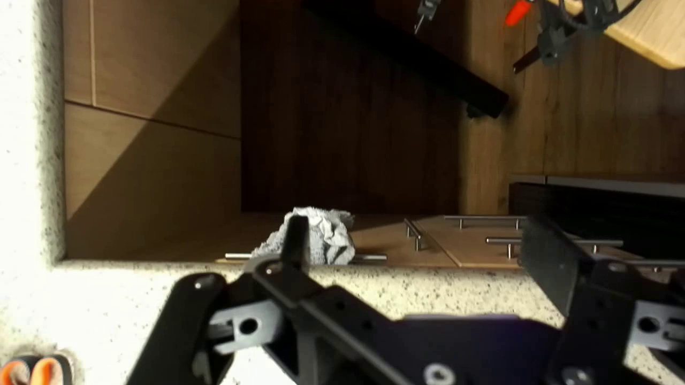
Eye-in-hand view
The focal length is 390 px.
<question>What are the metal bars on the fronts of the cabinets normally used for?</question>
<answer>They are handles for pulling the drawers or doors open.</answer>
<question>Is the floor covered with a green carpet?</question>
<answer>No, the floor looks like brown wood.</answer>
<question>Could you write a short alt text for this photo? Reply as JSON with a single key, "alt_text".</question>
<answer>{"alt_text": "Looking down past a black gripper at a speckled countertop, with wooden cabinets, metal handles and a brown wood floor below."}</answer>
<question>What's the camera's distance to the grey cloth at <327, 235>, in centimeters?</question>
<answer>48.0 centimetres</answer>
